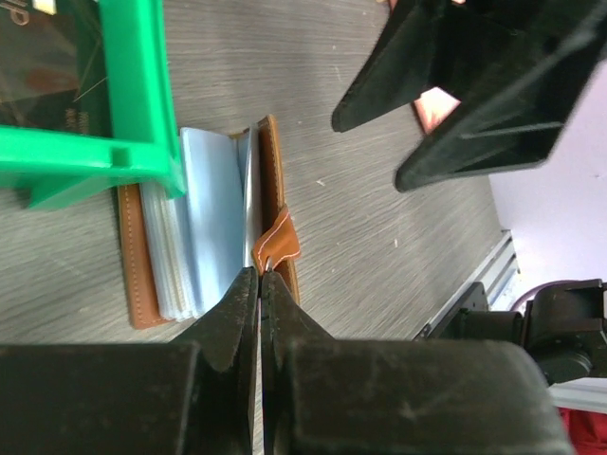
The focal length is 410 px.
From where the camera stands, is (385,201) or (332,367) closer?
(332,367)

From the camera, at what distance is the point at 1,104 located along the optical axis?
0.475 feet

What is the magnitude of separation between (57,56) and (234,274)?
5.22 inches

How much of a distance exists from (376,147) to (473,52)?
18.6 centimetres

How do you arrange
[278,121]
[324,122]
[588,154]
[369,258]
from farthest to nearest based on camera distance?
1. [588,154]
2. [369,258]
3. [324,122]
4. [278,121]

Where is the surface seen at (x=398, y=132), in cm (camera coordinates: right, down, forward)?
(10.2, -10.3, 45.6)

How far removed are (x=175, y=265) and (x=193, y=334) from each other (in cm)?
12.5

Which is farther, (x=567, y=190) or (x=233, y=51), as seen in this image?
(x=567, y=190)

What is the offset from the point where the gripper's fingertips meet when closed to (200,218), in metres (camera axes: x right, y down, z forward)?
(-0.037, -0.023, 0.061)

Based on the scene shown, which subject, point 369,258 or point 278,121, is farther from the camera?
point 369,258

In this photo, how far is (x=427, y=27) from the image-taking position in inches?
8.92

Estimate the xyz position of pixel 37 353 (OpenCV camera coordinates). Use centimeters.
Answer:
(-2.2, 1.0, 3.2)

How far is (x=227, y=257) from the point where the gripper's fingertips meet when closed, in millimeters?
75

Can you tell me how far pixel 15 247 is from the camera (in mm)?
161

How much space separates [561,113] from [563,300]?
28.0 cm

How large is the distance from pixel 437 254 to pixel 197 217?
0.353 m

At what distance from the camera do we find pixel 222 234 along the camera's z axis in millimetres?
218

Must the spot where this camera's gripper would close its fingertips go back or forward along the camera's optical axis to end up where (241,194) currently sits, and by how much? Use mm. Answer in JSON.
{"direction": "forward", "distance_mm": 84}

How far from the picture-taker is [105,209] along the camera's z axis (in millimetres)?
194

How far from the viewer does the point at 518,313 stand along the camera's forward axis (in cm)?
46.1

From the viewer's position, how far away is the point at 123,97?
179 millimetres

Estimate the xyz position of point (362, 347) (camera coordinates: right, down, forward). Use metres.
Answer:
(0.005, 0.010, 0.035)

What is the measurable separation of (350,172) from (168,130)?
0.689 feet

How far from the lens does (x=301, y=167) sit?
318mm

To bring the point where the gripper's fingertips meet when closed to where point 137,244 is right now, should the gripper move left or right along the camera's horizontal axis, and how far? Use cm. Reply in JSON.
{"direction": "left", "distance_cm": 6.7}

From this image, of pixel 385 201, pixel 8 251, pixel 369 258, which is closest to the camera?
pixel 8 251

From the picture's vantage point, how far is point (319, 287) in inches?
12.37
